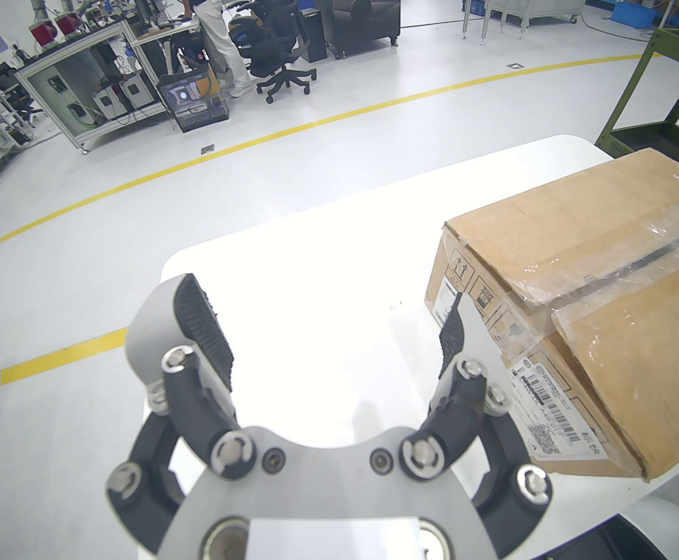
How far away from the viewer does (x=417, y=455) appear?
0.058 meters

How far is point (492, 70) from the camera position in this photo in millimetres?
2185

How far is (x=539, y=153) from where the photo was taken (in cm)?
53.3

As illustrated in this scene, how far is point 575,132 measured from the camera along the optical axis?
1.529 m

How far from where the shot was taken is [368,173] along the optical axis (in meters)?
1.575

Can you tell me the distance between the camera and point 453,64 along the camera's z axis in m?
2.350

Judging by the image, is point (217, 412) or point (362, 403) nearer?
point (217, 412)

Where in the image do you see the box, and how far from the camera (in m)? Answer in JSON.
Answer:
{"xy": [599, 298], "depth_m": 0.194}

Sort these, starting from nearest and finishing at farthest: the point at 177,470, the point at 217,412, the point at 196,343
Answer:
the point at 217,412 < the point at 196,343 < the point at 177,470

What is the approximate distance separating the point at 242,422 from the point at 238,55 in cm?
322.7

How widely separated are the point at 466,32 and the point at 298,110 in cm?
259.7

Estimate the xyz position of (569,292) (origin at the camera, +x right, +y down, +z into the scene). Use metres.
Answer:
(0.201, 0.008, 0.201)

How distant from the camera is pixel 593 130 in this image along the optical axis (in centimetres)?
152.5

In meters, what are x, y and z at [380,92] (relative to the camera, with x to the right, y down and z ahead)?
(0.460, -1.708, 2.202)

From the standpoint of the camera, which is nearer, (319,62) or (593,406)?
(593,406)

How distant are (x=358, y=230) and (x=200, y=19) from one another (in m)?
3.026

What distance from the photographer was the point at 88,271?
4.800 feet

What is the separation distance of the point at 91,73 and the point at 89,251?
2187 mm
